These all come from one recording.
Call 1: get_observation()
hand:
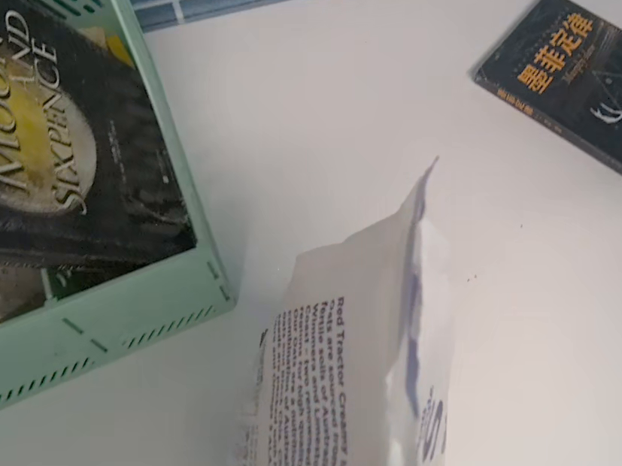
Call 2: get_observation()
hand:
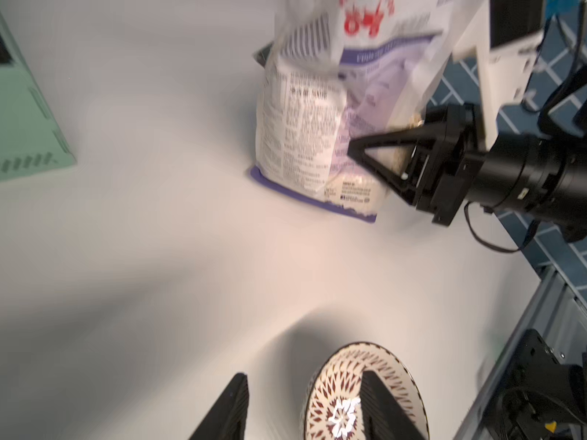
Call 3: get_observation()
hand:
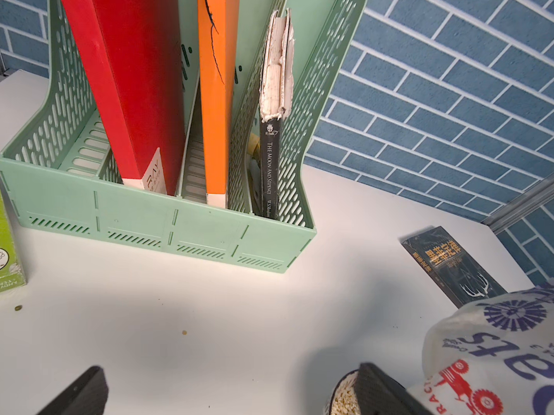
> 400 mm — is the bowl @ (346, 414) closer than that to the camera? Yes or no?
yes
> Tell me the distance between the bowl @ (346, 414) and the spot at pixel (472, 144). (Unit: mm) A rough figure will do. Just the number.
598
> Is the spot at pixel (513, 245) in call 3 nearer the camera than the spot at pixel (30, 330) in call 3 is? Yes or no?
no
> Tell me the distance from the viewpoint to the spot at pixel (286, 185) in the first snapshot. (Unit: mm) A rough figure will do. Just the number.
417
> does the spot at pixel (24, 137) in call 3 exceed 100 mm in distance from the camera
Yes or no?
yes
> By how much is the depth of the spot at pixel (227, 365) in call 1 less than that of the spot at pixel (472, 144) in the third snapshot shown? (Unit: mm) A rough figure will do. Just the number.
273
